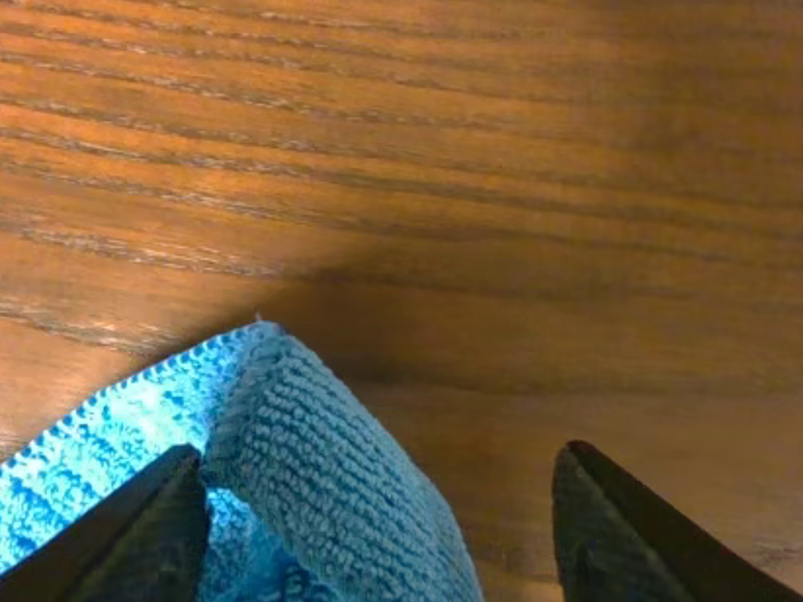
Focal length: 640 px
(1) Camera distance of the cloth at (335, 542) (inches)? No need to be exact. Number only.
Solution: 3
